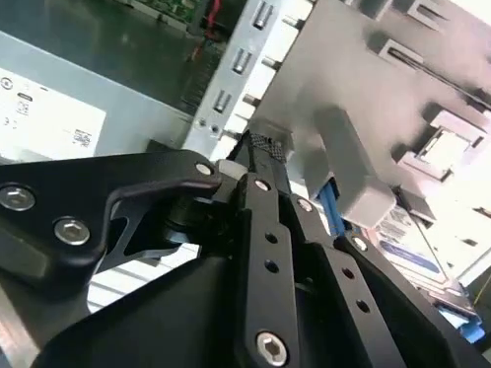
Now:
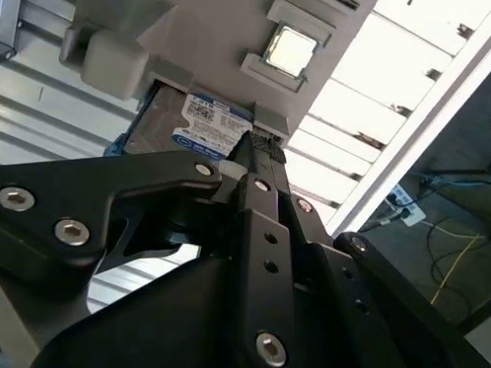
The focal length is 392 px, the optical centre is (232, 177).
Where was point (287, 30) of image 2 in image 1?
[445, 134]
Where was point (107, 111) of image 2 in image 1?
hidden
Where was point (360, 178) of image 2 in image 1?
[475, 243]
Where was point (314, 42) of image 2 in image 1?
[466, 144]
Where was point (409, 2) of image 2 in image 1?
out of view
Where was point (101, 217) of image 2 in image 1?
on the gripper
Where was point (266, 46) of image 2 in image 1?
[422, 146]
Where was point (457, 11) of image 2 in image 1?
out of view
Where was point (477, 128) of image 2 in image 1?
out of view
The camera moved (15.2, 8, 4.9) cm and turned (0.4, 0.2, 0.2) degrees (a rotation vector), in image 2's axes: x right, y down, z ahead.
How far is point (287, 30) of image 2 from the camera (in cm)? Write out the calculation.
Match in image 1: (445, 134)
Lens distortion: small
Corrected for the turn = (445, 134) rotated by (-0.4, -0.2, -0.2) degrees = (443, 136)
Disparity in x = 443 - 287 = 156 px
Pixels from centre = 443 - 232 = 211 px
Depth = (focal length · move right - pixels from centre · move ahead) / disparity = (392 · 15.2 - 211 · 4.9) / 156 = (5958.4 - 1033.9) / 156 = 4924.5 / 156 = 31.6 cm
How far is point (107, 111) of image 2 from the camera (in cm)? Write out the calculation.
Match in image 1: hidden, so can't triangulate
Depth by eye ≈ 37.6 cm
